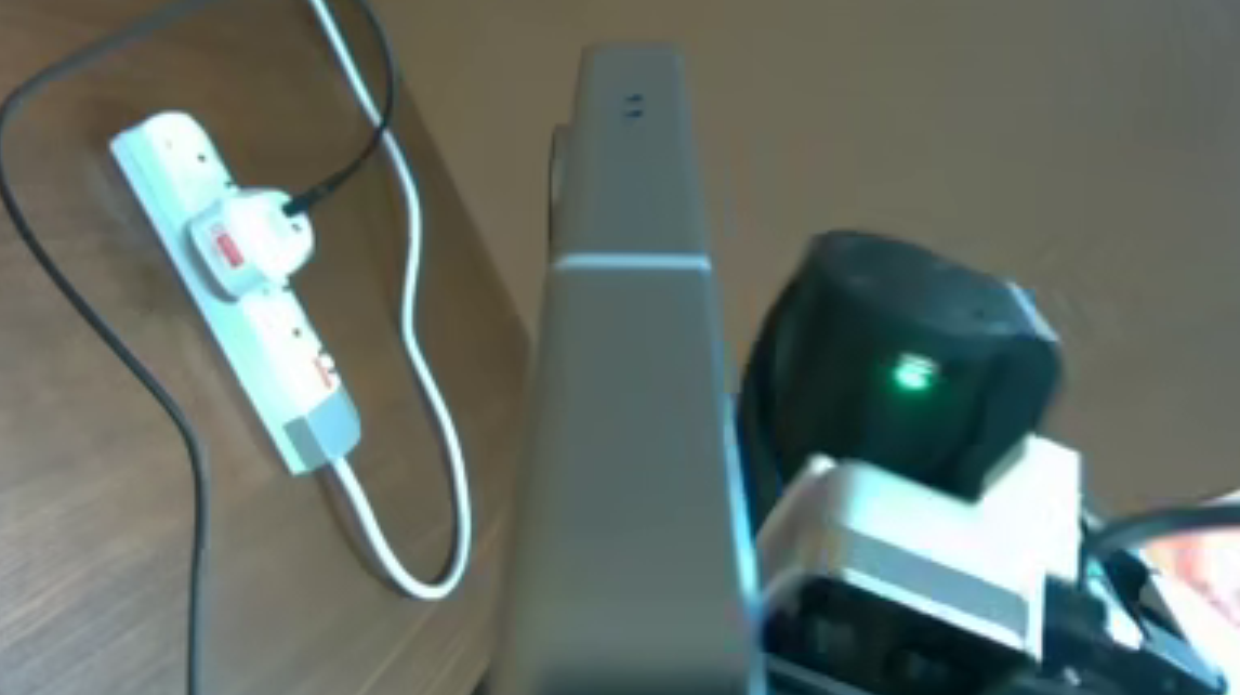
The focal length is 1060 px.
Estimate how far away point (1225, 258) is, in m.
0.863
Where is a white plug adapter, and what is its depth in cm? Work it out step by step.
Position in the image: (235, 241)
Edge pixels: (169, 111), (349, 445)
Apparent size = √((349 − 169)² + (445 − 111)²) = 379 px
Real size ≈ 20.2 cm
Distance = focal length × real size / apparent size = 1060 × 20.2 / 379 = 56.5 cm
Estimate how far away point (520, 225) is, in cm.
95.8
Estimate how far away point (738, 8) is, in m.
0.882
